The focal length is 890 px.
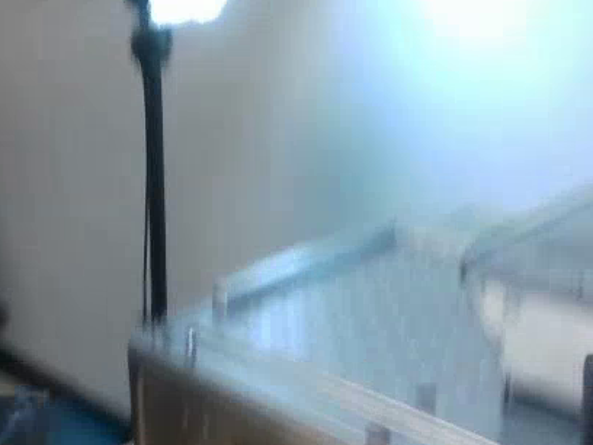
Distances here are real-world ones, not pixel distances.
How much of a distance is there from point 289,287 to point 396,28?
1008mm

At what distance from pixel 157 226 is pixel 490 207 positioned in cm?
50.8

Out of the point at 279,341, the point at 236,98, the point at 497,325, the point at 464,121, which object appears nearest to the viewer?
the point at 497,325

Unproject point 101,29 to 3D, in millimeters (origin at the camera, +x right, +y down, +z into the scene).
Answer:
(-447, -441, 2054)

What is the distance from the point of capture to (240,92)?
1689mm

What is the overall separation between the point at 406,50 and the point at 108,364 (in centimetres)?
135.0

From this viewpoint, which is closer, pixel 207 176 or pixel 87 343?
pixel 207 176

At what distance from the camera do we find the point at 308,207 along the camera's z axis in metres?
1.609

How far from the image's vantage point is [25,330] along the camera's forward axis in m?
2.652

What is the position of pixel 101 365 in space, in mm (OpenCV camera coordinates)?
(-529, 388, 2409)

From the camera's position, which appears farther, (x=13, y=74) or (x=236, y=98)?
(x=13, y=74)

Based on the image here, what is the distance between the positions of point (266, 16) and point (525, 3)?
0.516m

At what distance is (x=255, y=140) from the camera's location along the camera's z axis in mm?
1679

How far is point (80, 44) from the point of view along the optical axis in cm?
211.8

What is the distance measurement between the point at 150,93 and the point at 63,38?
0.947 metres

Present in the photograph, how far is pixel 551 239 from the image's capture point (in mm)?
399

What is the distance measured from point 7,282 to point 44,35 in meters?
0.777

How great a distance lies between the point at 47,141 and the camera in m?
2.293

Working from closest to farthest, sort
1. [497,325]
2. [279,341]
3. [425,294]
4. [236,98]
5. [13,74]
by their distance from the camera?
[497,325]
[279,341]
[425,294]
[236,98]
[13,74]

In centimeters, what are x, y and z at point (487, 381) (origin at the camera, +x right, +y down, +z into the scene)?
(8.2, 6.8, 37.9)

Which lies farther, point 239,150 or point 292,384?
point 239,150

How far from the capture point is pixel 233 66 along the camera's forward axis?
1692 millimetres

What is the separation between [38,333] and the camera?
2602 mm
